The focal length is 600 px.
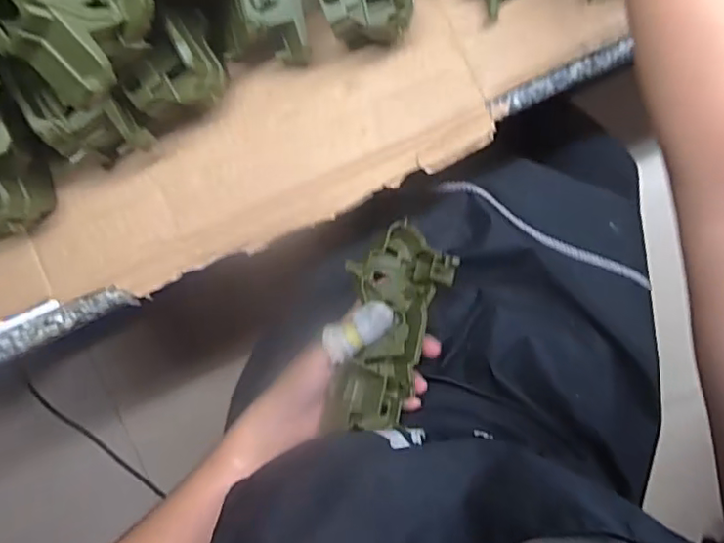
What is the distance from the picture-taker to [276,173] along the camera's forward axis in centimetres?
41.1

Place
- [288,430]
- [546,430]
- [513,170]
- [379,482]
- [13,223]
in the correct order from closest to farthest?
[379,482] < [13,223] < [288,430] < [546,430] < [513,170]

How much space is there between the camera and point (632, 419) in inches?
20.70

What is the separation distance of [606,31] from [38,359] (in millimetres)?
1063

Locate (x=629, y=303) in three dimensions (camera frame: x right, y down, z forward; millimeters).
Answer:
(241, 28, 531)

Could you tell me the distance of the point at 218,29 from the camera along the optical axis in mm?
385

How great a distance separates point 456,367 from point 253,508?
9.21 inches

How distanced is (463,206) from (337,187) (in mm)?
153

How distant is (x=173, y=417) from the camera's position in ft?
3.862

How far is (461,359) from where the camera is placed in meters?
0.511

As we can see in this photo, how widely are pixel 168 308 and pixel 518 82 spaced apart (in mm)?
914

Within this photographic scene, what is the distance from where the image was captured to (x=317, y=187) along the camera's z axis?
409mm

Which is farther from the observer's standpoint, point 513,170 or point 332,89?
point 513,170

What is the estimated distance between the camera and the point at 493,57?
0.406m

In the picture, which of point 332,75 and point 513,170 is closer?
point 332,75

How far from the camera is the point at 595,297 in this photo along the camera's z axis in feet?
1.738

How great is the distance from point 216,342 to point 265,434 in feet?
2.570

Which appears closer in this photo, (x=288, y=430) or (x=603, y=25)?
(x=603, y=25)

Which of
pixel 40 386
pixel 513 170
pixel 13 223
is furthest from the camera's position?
pixel 40 386

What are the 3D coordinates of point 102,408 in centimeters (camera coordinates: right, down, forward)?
(-48.8, 25.8, 113.8)

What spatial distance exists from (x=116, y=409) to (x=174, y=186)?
2.847ft

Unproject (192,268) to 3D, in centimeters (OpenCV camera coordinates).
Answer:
(-11.6, -0.2, 41.4)

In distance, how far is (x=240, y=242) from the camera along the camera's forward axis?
41.1 cm
